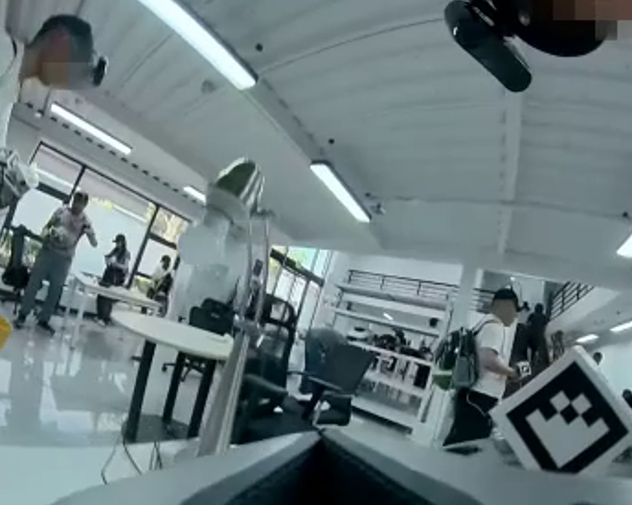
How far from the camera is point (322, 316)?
4.581m

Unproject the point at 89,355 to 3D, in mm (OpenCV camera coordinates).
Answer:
(-2618, 1083, 2509)

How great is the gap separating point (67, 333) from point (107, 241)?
6.679ft

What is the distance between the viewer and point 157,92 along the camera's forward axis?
8.907 ft

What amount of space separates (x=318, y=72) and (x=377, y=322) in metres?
3.545

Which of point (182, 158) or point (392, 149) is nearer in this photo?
point (392, 149)

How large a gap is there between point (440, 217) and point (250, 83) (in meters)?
2.904

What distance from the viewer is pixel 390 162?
9.758 feet

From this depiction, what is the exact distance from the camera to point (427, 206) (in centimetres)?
351.8

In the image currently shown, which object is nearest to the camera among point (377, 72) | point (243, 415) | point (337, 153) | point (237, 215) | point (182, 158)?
point (237, 215)

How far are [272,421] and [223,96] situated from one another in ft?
9.598

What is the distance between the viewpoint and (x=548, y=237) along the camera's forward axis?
3121 millimetres

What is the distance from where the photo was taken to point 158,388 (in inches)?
91.59

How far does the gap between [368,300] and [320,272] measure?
0.973 meters

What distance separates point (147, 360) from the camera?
149.6cm

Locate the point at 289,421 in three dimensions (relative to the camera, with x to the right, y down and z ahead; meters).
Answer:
(-0.167, 1.010, 1.460)

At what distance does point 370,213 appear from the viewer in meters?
3.602

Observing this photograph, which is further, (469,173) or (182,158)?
(182,158)

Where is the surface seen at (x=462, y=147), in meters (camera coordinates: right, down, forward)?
(1.348, -1.016, 2.387)

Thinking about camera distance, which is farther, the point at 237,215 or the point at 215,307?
the point at 215,307

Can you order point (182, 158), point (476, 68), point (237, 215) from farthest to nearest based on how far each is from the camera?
point (182, 158) → point (476, 68) → point (237, 215)

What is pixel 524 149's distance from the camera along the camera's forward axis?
2.095 meters

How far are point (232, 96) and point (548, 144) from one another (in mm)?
2930
